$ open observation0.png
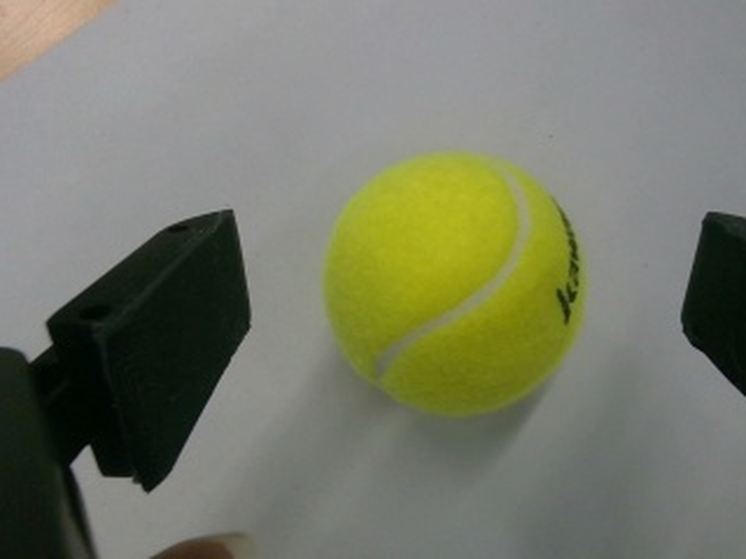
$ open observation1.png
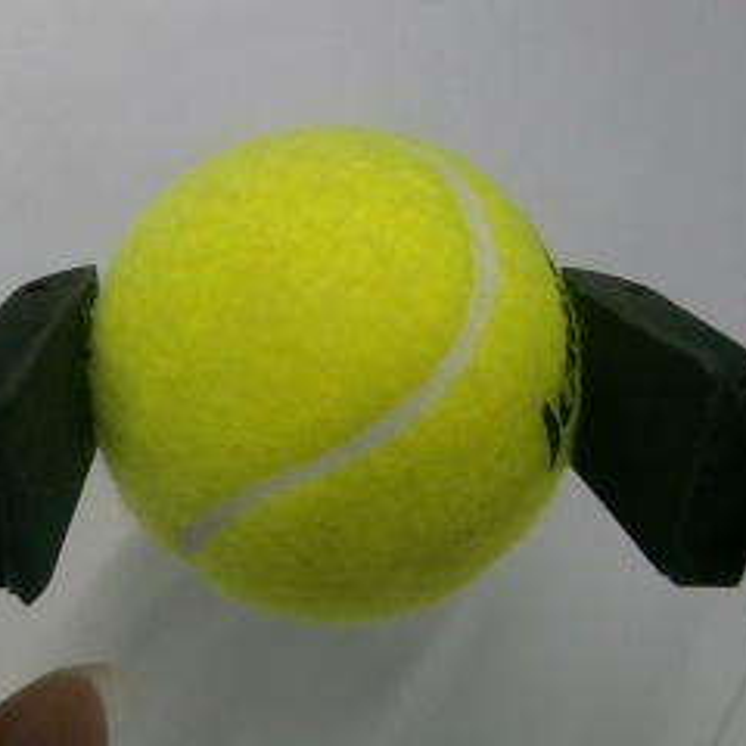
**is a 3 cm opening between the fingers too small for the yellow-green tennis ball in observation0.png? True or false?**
true

